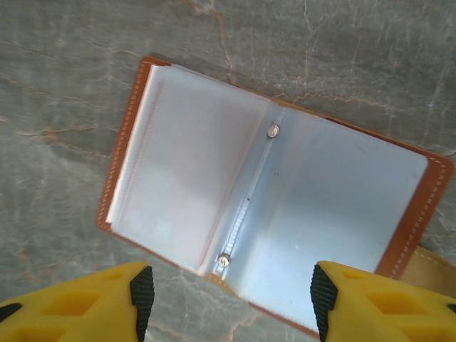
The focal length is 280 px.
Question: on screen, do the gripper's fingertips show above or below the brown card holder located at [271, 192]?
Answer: below

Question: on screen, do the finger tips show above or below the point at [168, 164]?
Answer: below

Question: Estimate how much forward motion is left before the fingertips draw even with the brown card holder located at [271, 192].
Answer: 4.8 centimeters

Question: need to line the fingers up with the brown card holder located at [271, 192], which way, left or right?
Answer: right

